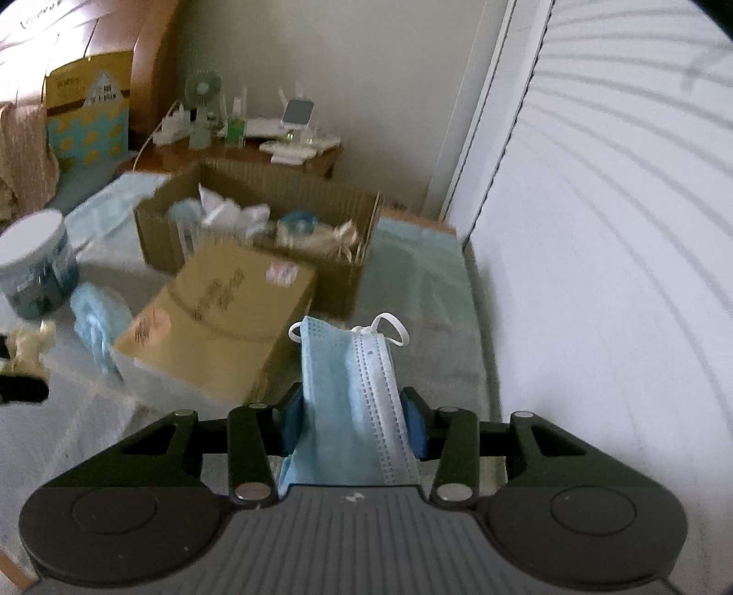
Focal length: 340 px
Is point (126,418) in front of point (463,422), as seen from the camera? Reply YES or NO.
NO
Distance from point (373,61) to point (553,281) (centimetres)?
82.0 cm
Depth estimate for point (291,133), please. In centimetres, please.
78.3 cm
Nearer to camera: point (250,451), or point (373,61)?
Point (250,451)
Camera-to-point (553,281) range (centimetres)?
23.9 cm
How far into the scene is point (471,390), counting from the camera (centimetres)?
26.7 cm
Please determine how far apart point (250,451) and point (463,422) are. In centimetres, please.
5.5 cm
